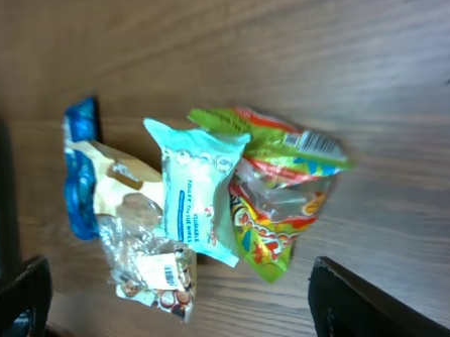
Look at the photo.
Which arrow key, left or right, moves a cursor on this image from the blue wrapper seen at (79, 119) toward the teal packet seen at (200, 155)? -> Right.
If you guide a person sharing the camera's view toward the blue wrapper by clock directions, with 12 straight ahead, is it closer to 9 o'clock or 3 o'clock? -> 9 o'clock.
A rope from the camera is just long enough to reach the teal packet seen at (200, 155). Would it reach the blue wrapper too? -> No.
